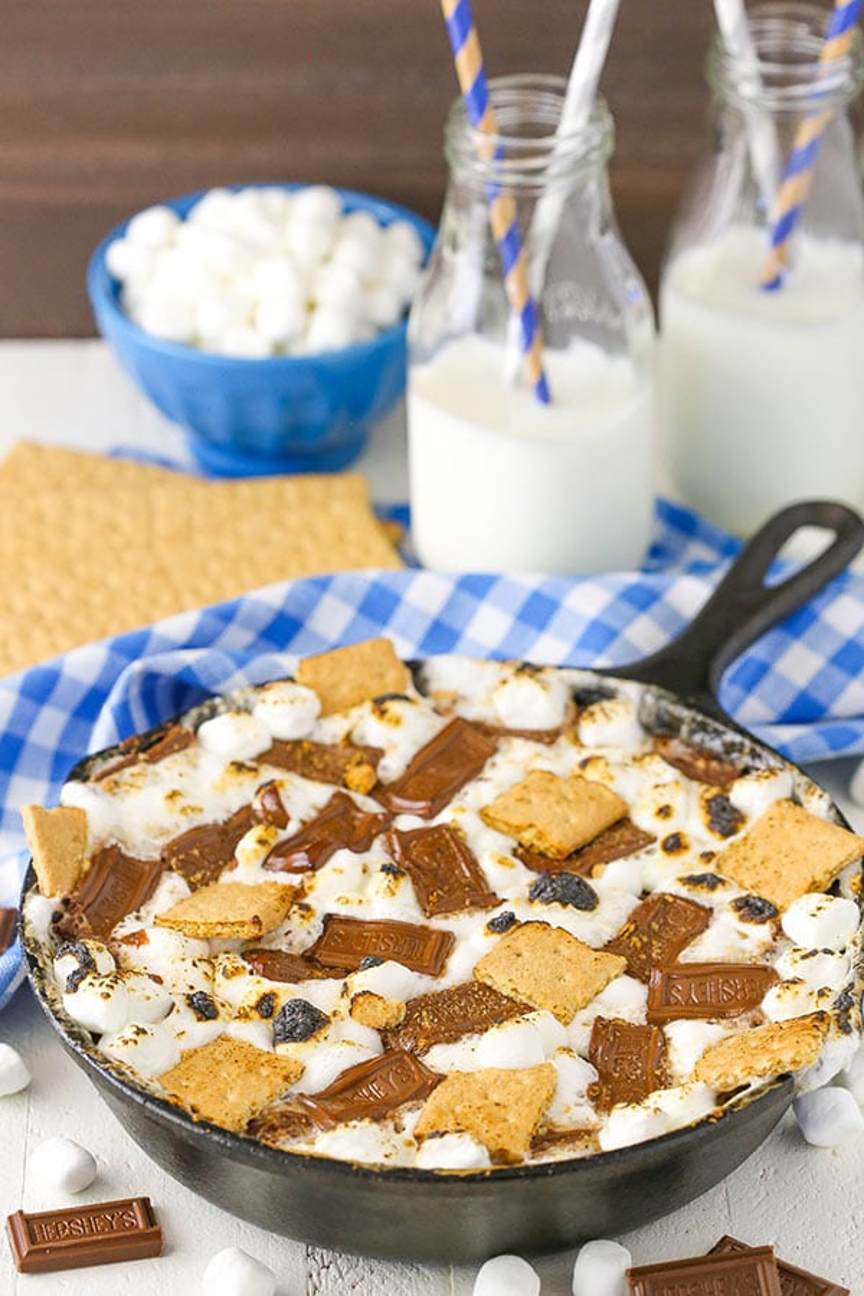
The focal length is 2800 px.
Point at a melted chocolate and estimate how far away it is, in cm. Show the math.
Location: (451, 1015)
Endpoints: (382, 1037), (526, 1004)
Size in pixels = √((526 − 382)² + (1037 − 1004)²) = 148 px
True size ≈ 3.5 cm
Depth = focal length × true size ÷ size in pixels = 2800 × 3.5 ÷ 148 = 66.2 cm
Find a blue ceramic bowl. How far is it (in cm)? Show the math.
Location: (262, 389)
Endpoints: (118, 360), (401, 395)
Size in pixels = √((401 − 118)² + (395 − 360)²) = 285 px
True size ≈ 9.1 cm
Depth = focal length × true size ÷ size in pixels = 2800 × 9.1 ÷ 285 = 89.4 cm
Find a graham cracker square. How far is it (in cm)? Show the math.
Location: (547, 969)
Endpoints: (480, 961), (625, 971)
Size in pixels = √((625 − 480)² + (971 − 961)²) = 145 px
True size ≈ 3.5 cm
Depth = focal length × true size ÷ size in pixels = 2800 × 3.5 ÷ 145 = 67.6 cm
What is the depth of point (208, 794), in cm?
72.3
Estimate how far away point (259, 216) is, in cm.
90.6
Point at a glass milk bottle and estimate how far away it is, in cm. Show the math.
Location: (481, 373)
Endpoints: (533, 75), (533, 568)
Size in pixels = 568 − 75 = 493 px
True size ≈ 14.4 cm
Depth = focal length × true size ÷ size in pixels = 2800 × 14.4 ÷ 493 = 81.8 cm
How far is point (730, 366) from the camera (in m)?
0.852
